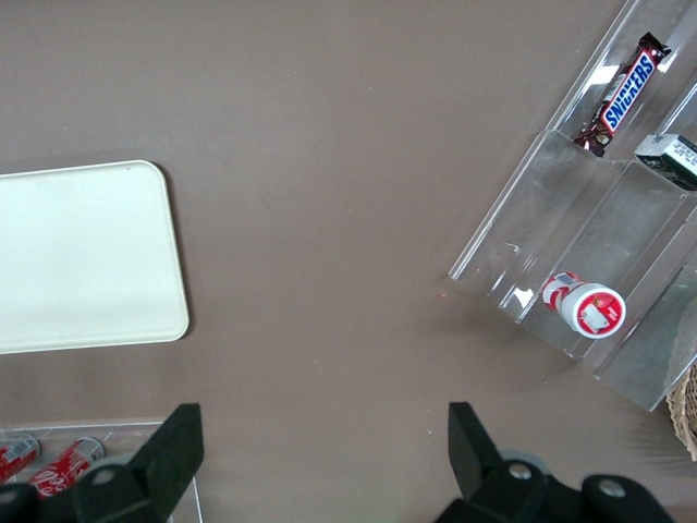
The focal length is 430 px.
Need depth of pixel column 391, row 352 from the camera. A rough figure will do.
Around 25 inches
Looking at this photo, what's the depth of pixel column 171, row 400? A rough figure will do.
Around 26 inches
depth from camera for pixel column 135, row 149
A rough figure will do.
Around 23 inches
